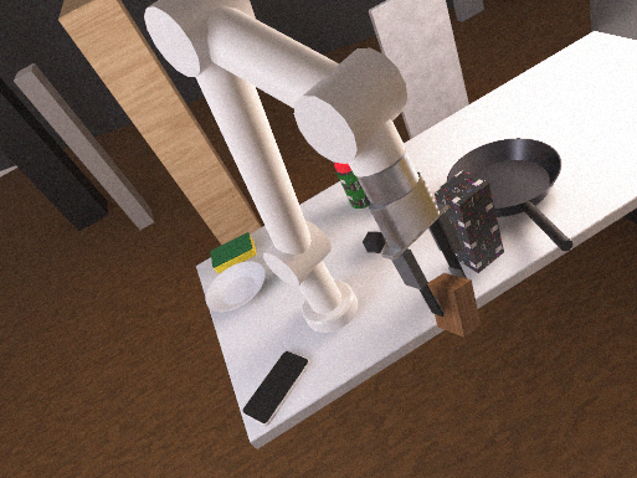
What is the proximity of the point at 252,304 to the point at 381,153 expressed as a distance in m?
0.69

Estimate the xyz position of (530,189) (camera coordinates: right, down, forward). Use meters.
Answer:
(0.452, -0.106, 1.058)

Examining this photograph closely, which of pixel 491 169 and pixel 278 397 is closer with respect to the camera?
pixel 278 397

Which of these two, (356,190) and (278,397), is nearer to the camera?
(278,397)

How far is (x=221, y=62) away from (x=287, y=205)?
10.67 inches

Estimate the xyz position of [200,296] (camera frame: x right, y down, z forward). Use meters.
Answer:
(-0.548, 0.267, 2.388)

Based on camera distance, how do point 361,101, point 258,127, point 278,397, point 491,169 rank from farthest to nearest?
point 491,169
point 278,397
point 258,127
point 361,101

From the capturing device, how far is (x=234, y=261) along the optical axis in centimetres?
127.5

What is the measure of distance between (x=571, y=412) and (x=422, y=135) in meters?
0.86

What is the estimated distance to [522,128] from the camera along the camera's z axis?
1230mm

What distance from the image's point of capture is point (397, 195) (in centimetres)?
56.9

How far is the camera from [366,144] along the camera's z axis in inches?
21.28

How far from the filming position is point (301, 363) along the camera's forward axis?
0.96 metres

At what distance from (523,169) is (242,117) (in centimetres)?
70.9

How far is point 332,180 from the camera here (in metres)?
2.67

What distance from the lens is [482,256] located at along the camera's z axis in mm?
938

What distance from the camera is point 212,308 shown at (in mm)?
1165
